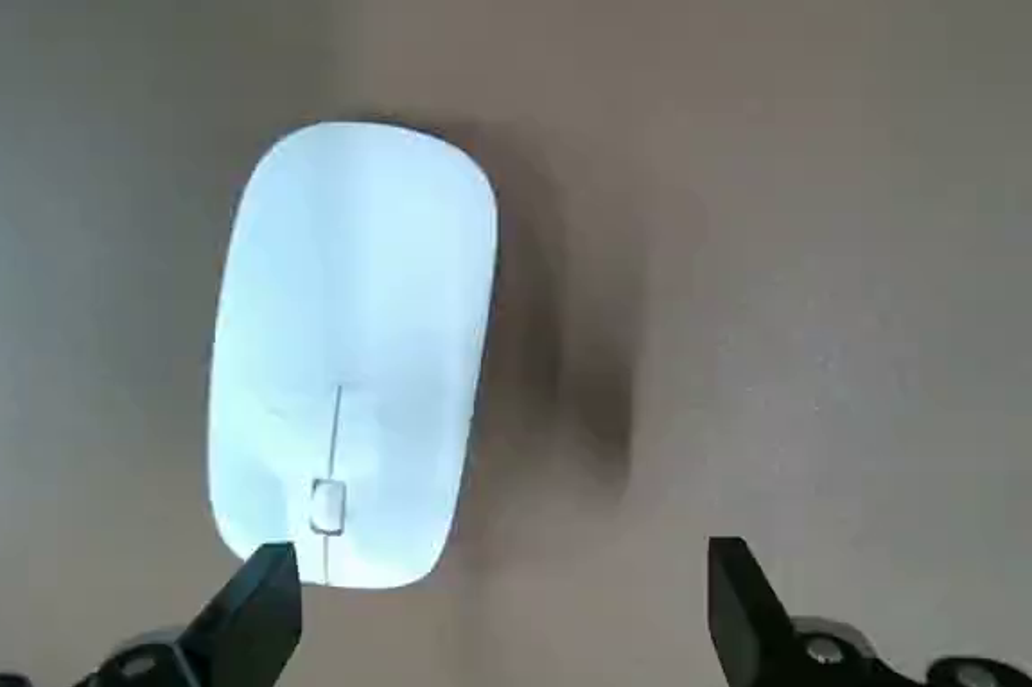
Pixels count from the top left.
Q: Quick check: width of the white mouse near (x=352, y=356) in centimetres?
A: About 5.8cm
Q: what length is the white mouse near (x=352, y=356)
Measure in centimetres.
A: About 10.5cm
